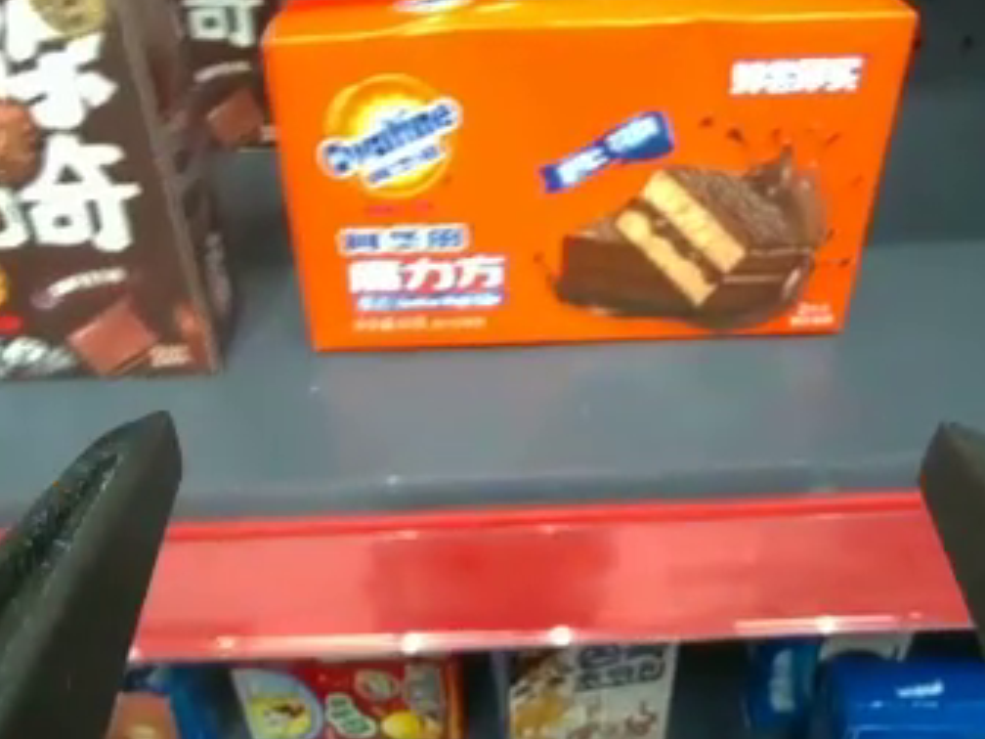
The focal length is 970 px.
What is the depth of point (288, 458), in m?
0.285
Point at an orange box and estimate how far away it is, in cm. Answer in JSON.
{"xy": [581, 156], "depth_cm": 27.4}
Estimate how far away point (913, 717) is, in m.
0.544
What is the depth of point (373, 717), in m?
0.635
